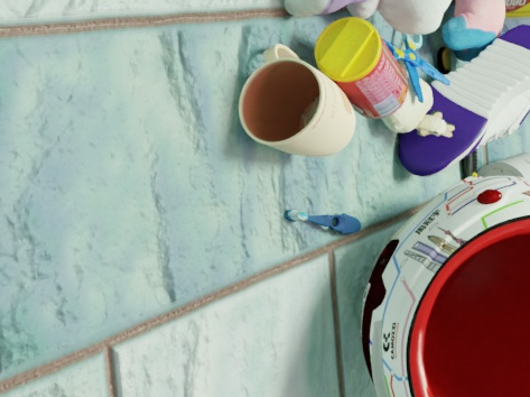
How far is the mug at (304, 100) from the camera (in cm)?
97.3
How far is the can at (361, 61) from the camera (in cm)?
104.8
